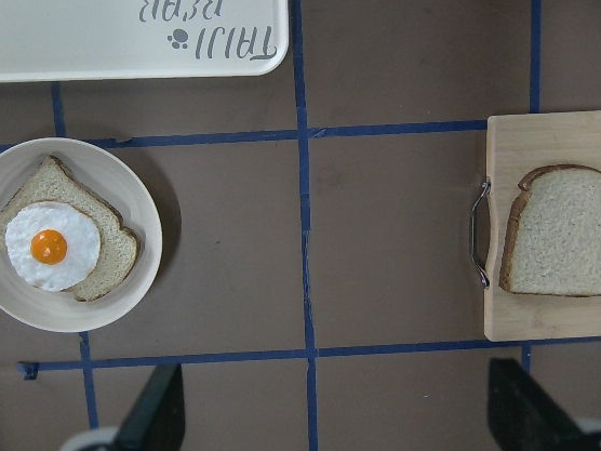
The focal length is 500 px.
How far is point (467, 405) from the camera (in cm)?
55.9
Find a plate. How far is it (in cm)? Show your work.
Position in the image: (49, 310)
Endpoints: (61, 138), (61, 331)
Apparent size = 331 - 138 = 193 px
Real size: about 19.7 cm
Distance = focal length * real size / apparent size = 500 * 19.7 / 193 = 51.0 cm
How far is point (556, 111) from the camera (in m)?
0.511
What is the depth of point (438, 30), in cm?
49.6
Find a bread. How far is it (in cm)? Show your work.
Position in the image: (563, 219)
Endpoints: (552, 295), (568, 165)
Apparent size = sqrt((568 - 552)^2 + (295 - 165)^2) = 131 px
Real size: about 13.4 cm
Distance = focal length * real size / apparent size = 500 * 13.4 / 131 = 51.1 cm
